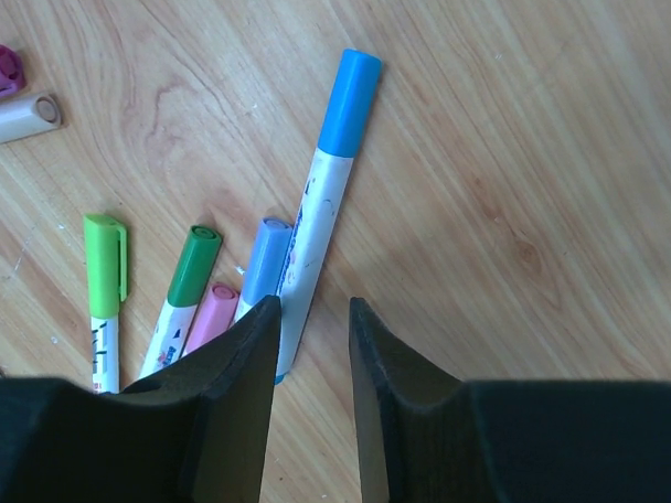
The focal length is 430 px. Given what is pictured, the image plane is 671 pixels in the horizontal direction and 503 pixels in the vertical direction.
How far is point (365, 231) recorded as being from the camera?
5.88 inches

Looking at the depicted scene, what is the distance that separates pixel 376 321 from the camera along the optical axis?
118mm

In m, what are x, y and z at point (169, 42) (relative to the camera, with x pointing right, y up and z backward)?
(-0.055, 0.070, -0.142)

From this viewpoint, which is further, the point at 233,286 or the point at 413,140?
the point at 233,286

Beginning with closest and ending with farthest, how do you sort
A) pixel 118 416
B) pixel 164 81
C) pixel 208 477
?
pixel 118 416
pixel 208 477
pixel 164 81

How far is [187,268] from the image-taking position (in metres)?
0.157

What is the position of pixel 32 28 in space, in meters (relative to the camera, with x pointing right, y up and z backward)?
(-0.107, 0.079, -0.149)

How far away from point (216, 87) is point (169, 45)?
2.1cm

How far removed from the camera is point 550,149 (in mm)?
130

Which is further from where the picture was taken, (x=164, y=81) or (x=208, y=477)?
(x=164, y=81)

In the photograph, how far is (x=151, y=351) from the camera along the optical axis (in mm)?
173

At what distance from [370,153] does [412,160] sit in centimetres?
1.4

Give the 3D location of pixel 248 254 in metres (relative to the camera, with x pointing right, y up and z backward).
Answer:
(-0.032, -0.001, -0.161)

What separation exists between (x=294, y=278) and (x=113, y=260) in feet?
0.243

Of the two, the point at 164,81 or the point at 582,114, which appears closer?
the point at 582,114

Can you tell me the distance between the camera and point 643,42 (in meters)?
0.118

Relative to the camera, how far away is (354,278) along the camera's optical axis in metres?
0.156

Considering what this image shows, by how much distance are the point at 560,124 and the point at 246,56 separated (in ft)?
0.327

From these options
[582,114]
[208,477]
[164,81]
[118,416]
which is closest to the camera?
[118,416]

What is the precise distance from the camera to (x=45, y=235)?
176mm

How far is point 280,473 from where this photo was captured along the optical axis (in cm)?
19.2

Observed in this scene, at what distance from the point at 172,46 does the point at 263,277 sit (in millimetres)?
83

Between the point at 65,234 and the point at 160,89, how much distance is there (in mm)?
75
